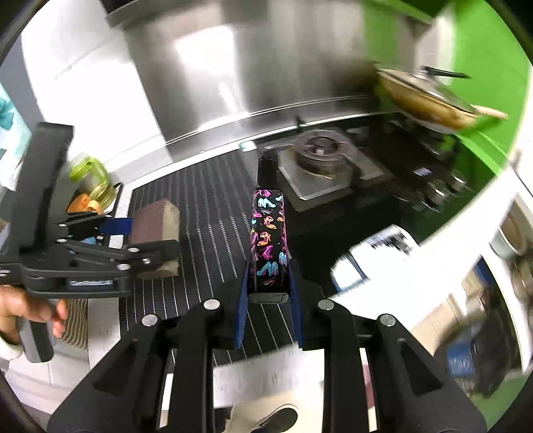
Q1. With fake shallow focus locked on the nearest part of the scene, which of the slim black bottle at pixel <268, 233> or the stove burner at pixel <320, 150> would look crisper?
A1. the slim black bottle

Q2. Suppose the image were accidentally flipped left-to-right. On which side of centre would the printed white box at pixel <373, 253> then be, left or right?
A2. left

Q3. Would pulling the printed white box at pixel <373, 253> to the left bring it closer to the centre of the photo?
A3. yes

